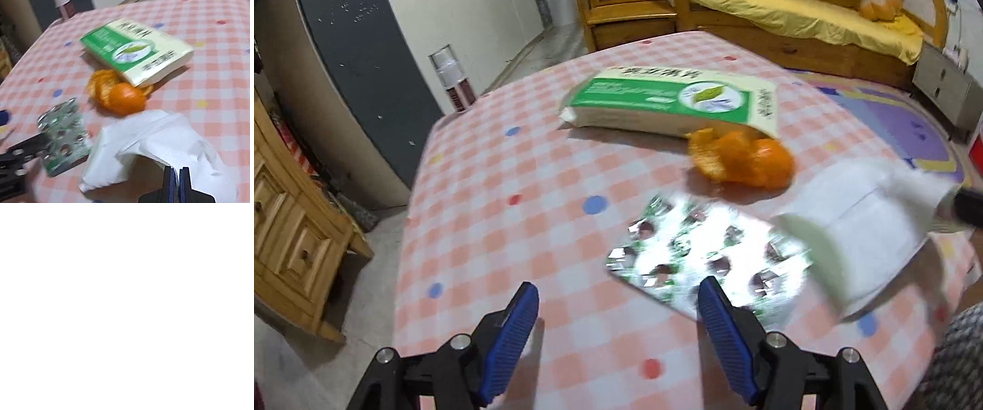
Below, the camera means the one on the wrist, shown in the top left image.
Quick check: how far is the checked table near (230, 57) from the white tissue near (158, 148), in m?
Straight line: 0.18 meters.

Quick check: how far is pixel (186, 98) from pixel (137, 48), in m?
Straight line: 0.09 meters.

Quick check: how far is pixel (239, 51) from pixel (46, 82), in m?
Straight line: 0.27 meters.

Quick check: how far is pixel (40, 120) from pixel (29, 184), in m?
Straight line: 0.07 meters.

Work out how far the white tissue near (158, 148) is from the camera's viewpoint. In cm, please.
Maybe 14 centimeters.

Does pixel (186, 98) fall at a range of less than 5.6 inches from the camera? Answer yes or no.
no

